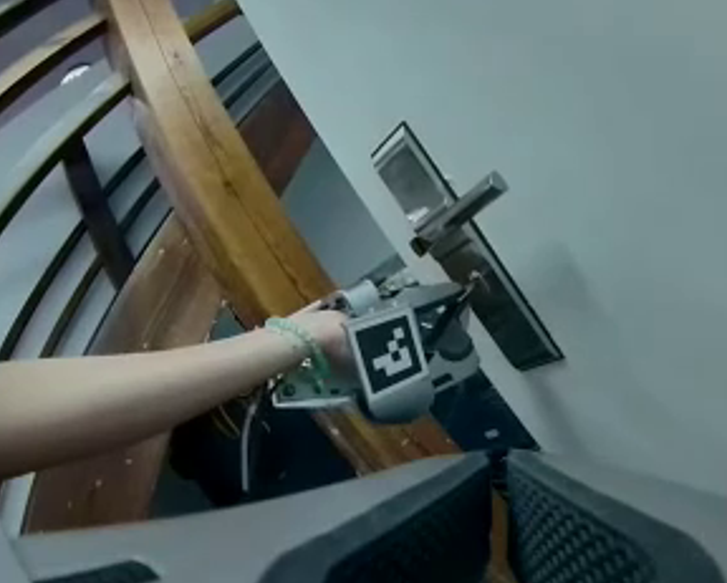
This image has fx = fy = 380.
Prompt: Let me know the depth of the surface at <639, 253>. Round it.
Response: approximately 0.30 meters

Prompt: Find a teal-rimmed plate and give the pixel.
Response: not in this picture

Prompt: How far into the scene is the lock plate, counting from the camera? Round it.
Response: approximately 0.43 meters

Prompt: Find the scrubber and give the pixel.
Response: not in frame

